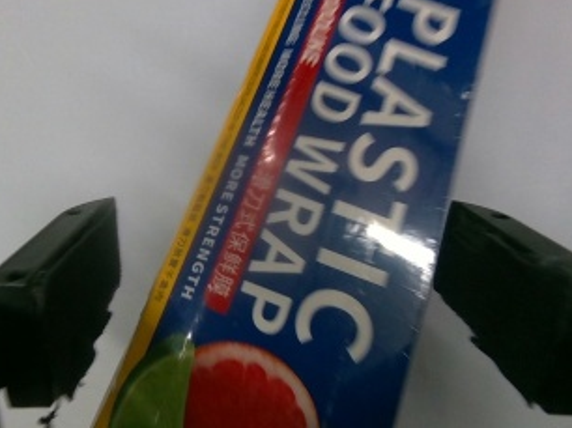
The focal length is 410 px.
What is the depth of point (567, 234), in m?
0.134
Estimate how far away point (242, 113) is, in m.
0.090
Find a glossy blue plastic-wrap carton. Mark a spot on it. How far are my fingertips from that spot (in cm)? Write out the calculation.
Where the fingertips would meet: at (268, 227), depth ≈ 11.2 cm
Glossy blue plastic-wrap carton: at (363, 232), depth ≈ 7.9 cm
Forward = object depth - fingertip depth = 7.9 - 11.2 = -3.3 cm
Right of the fingertips ≈ 1.6 cm
Down from the fingertips ≈ -0.1 cm
Straight-line distance = √(forward² + right² + down²) = √((-3.3)² + 1.6² + (-0.1)²) = 3.7 cm
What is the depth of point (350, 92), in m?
0.088
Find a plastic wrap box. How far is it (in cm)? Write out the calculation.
Position in the image: (346, 195)
Edge pixels: (201, 177), (437, 243)
Apparent size = √((437 - 201)² + (243 - 177)²) = 245 px
Actual size ≈ 4.9 cm
Depth = focal length · actual size / apparent size = 410 · 4.9 / 245 = 8.2 cm
